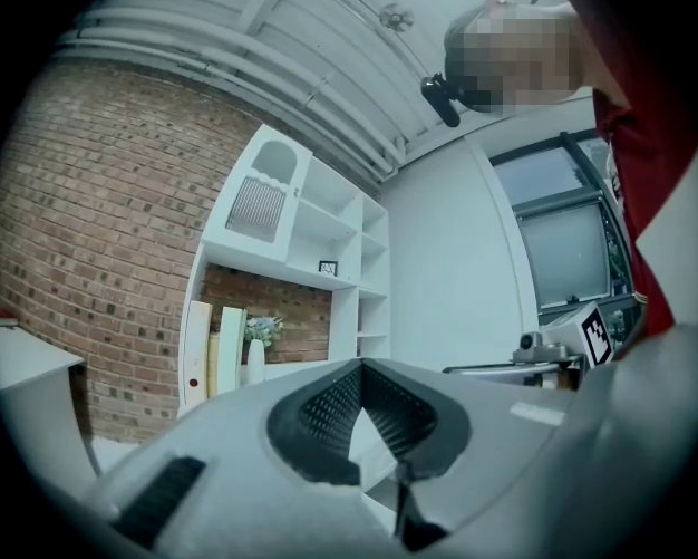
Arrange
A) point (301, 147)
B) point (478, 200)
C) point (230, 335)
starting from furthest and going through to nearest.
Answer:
1. point (478, 200)
2. point (301, 147)
3. point (230, 335)

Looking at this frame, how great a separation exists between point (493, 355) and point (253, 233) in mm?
1379

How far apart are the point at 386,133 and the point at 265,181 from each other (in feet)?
5.213

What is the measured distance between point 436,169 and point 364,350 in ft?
5.657

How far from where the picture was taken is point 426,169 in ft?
4.619

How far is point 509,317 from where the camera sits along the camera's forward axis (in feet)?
2.484

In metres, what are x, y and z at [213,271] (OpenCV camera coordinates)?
(-0.643, -0.037, 0.680)

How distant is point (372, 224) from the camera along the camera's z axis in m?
1.310

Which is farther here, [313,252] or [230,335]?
[313,252]

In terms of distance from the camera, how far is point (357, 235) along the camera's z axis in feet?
3.205

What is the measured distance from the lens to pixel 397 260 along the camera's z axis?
1426 mm

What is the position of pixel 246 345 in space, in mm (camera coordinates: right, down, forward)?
(-482, 310, 700)

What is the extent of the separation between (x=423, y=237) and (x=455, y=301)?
58.9 centimetres

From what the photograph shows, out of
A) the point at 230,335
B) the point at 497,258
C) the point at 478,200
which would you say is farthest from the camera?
the point at 478,200

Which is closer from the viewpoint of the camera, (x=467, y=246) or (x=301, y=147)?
(x=301, y=147)

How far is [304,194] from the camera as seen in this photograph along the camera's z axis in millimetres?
1041

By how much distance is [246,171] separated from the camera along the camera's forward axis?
1.788 feet

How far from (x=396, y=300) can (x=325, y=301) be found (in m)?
0.597

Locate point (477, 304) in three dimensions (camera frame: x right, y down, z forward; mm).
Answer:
(822, 158, 910)

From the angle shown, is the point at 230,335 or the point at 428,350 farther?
the point at 428,350

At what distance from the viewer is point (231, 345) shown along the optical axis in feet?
1.453

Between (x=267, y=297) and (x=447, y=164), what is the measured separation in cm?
182.7

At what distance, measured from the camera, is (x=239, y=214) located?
527mm
